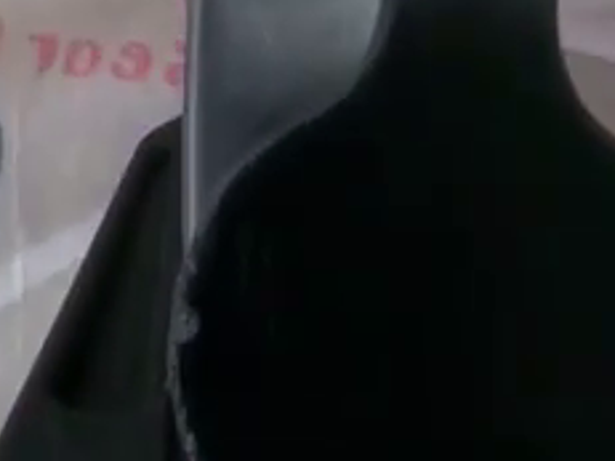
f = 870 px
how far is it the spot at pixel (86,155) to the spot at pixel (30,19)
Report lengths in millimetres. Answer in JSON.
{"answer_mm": 38}

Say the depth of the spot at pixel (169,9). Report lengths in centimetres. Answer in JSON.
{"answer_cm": 21.8}

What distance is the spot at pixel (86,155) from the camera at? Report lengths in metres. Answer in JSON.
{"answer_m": 0.213}

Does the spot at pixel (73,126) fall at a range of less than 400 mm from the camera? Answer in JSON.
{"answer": true}

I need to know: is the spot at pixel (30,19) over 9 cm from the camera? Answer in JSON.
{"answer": true}

